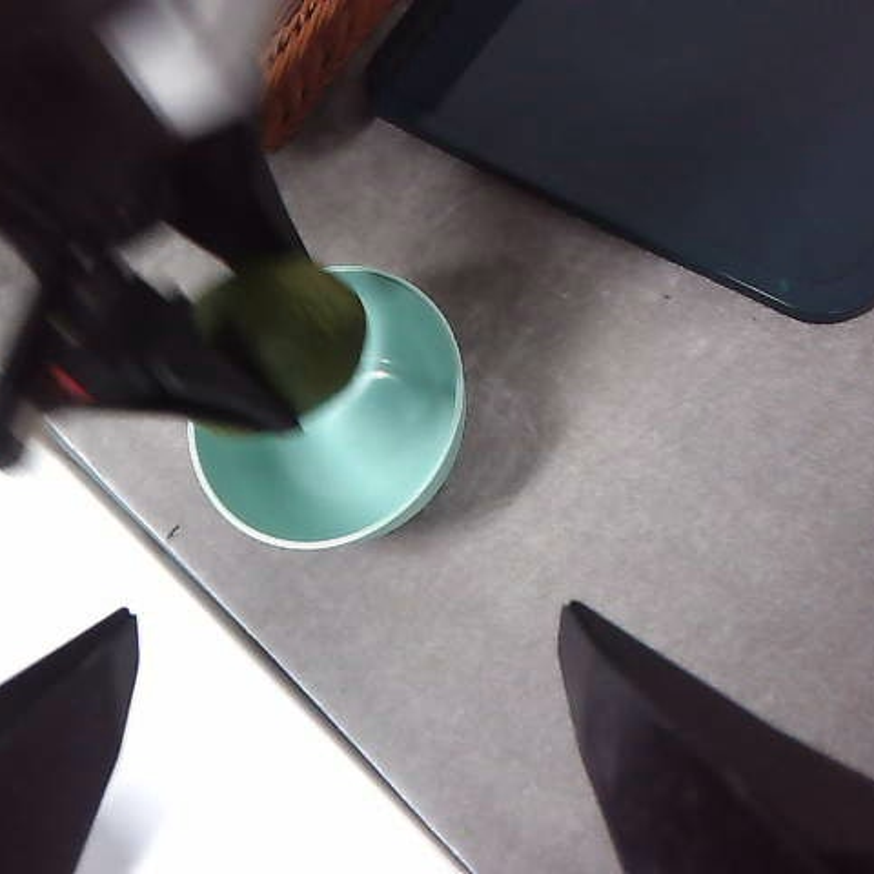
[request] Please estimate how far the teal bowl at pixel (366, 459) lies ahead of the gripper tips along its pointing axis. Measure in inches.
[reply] Roughly 9.2 inches.
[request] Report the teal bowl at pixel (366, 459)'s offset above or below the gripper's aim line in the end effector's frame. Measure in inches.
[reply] Down 2.8 inches.
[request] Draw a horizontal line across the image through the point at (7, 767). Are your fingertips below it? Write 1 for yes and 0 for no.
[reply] 0.
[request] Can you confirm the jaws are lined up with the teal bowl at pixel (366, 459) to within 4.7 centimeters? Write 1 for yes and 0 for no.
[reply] 0
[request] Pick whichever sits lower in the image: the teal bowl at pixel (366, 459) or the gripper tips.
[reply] The gripper tips.
